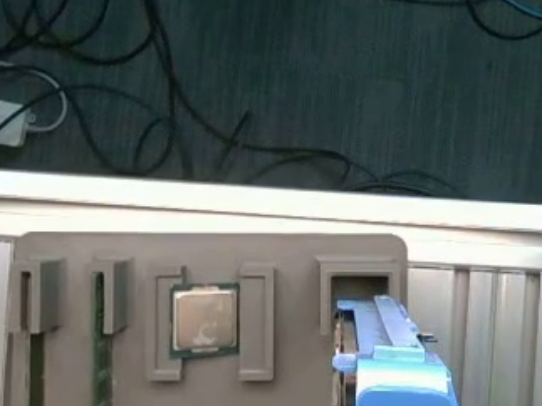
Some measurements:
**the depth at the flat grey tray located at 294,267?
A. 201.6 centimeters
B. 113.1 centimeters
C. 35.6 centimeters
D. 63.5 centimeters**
C

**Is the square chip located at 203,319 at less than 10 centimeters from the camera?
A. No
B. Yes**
A

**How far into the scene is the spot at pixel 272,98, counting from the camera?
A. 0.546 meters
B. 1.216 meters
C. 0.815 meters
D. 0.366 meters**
B

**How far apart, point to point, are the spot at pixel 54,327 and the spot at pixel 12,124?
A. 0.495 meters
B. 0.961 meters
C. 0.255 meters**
B

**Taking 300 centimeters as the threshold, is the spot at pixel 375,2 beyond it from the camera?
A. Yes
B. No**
B

